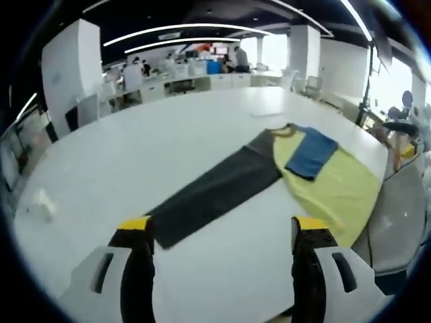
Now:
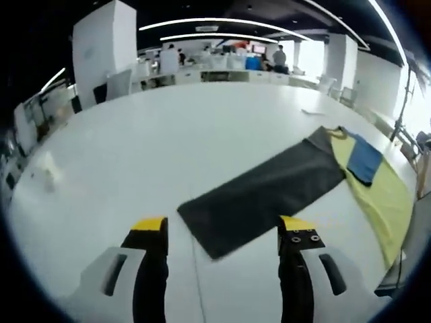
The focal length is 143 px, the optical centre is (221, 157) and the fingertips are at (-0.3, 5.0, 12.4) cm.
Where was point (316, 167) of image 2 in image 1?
[249, 172]
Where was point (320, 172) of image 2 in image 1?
[254, 176]
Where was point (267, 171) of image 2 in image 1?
[207, 179]
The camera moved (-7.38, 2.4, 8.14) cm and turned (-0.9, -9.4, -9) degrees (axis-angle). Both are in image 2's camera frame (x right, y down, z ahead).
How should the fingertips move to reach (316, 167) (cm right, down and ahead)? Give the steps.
Same point in image 1: (249, 172)
Lens distortion: too large to triangulate
Estimated depth ≈ 24.1 cm
Right of the camera ≈ 19.1 cm
Down from the camera ≈ 1.9 cm
From the fingertips = (right, down, depth) - fingertips = (19.1, 1.9, 24.1) - (-0.3, 5.0, 12.4) = (19.4, -3.1, 11.7) cm
Between the fingers? no
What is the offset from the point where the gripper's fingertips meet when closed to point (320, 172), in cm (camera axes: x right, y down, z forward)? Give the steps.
Same point in image 1: (254, 176)
Lens distortion: too large to triangulate
Estimated depth ≈ 23.0 cm
Right of the camera ≈ 19.6 cm
Down from the camera ≈ 2.9 cm
From the fingertips = (right, down, depth) - fingertips = (19.6, 2.9, 23.0) - (-0.3, 5.0, 12.4) = (19.9, -2.1, 10.6) cm
Between the fingers? no
